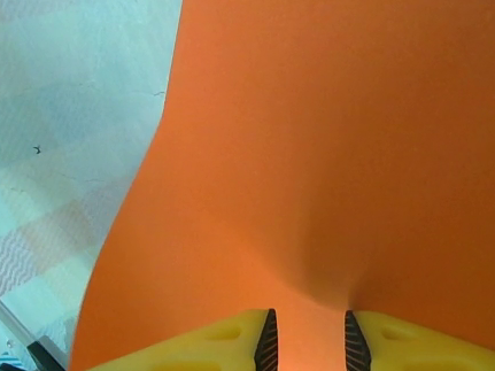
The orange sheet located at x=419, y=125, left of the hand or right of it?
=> right
